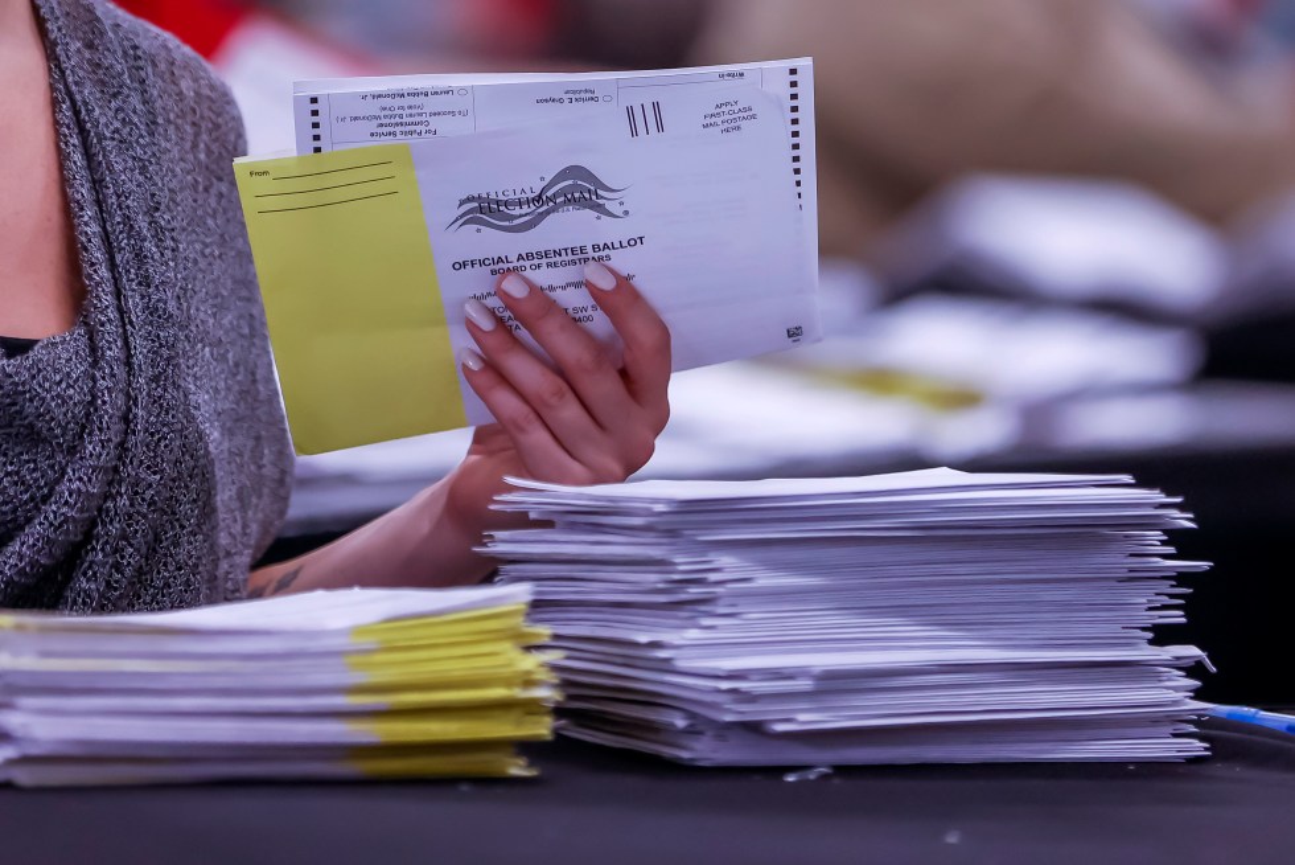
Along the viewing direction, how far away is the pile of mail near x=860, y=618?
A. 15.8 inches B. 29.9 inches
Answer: B
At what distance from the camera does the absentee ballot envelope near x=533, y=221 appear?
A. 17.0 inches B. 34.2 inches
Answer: B
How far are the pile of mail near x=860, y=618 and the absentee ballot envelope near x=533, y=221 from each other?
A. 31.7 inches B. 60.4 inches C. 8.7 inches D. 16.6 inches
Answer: C
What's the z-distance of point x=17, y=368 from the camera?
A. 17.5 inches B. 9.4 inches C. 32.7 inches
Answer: C
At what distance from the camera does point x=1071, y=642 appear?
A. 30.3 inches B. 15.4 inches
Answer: A
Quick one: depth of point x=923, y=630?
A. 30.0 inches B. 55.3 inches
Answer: A
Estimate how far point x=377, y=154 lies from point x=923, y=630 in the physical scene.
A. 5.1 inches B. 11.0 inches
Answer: B
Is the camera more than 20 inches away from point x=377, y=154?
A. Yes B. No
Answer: A
